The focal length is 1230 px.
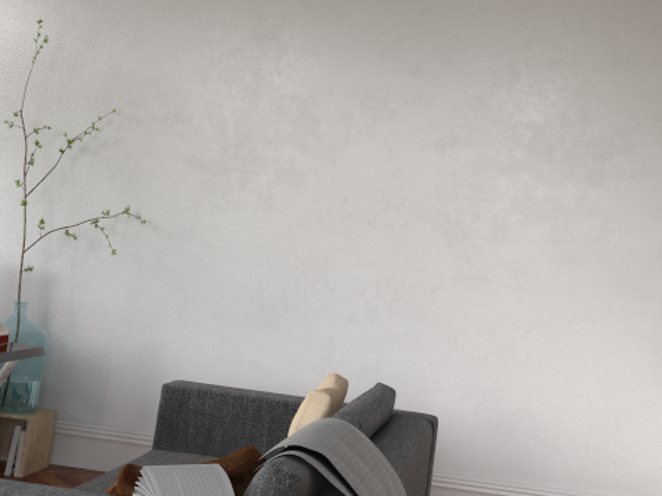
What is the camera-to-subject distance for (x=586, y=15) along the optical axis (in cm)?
639

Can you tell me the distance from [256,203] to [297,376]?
95 centimetres

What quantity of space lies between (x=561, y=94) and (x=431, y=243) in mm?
1055

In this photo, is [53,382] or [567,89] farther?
[53,382]

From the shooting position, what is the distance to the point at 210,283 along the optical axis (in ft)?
22.0

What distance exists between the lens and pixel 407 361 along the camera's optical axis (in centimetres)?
653

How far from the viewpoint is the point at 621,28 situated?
636 cm

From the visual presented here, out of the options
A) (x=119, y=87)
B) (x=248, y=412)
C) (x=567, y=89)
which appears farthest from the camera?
(x=119, y=87)

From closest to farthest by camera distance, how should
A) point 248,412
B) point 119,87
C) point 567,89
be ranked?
point 248,412 → point 567,89 → point 119,87

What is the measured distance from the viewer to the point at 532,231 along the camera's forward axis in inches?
253

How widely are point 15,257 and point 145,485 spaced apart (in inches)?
157

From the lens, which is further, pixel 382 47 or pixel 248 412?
pixel 382 47

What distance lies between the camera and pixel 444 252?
21.3 ft

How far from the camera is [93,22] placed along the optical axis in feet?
22.5

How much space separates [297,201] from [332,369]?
0.92 metres

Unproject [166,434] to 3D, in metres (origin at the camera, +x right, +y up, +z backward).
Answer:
(-0.72, -0.82, -5.60)

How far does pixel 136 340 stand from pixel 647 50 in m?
3.15

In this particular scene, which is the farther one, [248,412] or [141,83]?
[141,83]

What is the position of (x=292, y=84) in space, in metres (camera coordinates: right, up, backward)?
(-0.21, 0.89, -6.66)

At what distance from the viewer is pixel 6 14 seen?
6.93 metres

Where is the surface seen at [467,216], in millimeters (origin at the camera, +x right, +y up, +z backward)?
(728, 169, -6484)

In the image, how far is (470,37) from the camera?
21.3 ft

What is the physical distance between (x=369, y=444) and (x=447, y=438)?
8.33 ft
